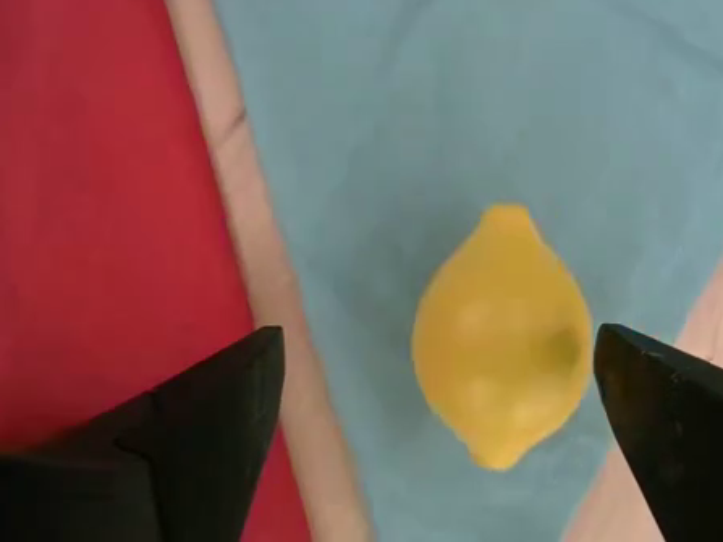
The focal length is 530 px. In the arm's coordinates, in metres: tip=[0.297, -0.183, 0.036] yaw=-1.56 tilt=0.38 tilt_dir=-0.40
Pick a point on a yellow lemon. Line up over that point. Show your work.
Yellow lemon: at (498, 335)
Where the gripper would land: (412, 338)
Error right in the picture ≈ 0.018 m
Error up in the picture ≈ 0.002 m
Picture right, in the arm's axes = (cos(yaw), sin(yaw)) = (cos(-1.56), sin(-1.56)) = (0.011, -1.000)
Picture up, in the arm's axes = (-sin(yaw), cos(yaw)) = (1.000, 0.011)
Move = error right * picture right + error up * picture up = 0.018 * (0.011, -1.000) + 0.002 * (1.000, 0.011) = (0.002, -0.018) m
New position = tip + move = (0.297, -0.183) + (0.002, -0.018) = (0.299, -0.201) m
Distance to move = sqrt(0.002^2 + (-0.018)^2) = 0.018 m
Lined up before moving (within 0.02 m)? 0.018 < 0.02, so yes
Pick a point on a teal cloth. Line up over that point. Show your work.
Teal cloth: at (390, 105)
Where the gripper would land: (412, 338)
Error right in the picture ≈ -0.001 m
Error up in the picture ≈ 0.060 m
Picture right, in the arm's axes = (cos(yaw), sin(yaw)) = (cos(-1.56), sin(-1.56)) = (0.011, -1.000)
Picture up, in the arm's axes = (-sin(yaw), cos(yaw)) = (1.000, 0.011)
Move = error right * picture right + error up * picture up = -0.001 * (0.011, -1.000) + 0.060 * (1.000, 0.011) = (0.060, 0.002) m
New position = tip + move = (0.297, -0.183) + (0.060, 0.002) = (0.357, -0.181) m
Distance to move = sqrt(0.060^2 + 0.002^2) = 0.060 m
Lined up before moving (within 0.02 m)? 0.060 >= 0.02, so no
